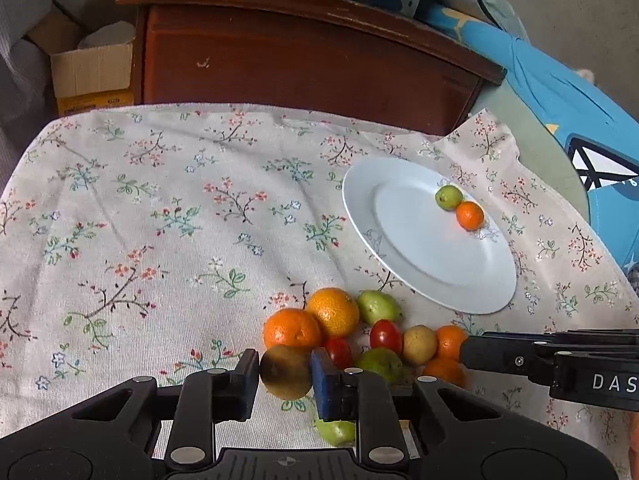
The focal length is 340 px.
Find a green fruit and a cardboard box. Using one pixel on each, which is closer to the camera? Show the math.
Green fruit: pixel (376, 306), depth ≈ 22.2 cm
Cardboard box: pixel (91, 78), depth ≈ 36.1 cm
Depths: 22.2 < 36.1
Closer: green fruit
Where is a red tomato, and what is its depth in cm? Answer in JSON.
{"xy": [384, 333], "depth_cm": 20.9}
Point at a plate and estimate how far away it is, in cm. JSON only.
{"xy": [462, 269], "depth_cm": 29.0}
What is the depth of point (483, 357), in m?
0.143
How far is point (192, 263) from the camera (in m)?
0.231
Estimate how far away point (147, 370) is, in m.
0.176
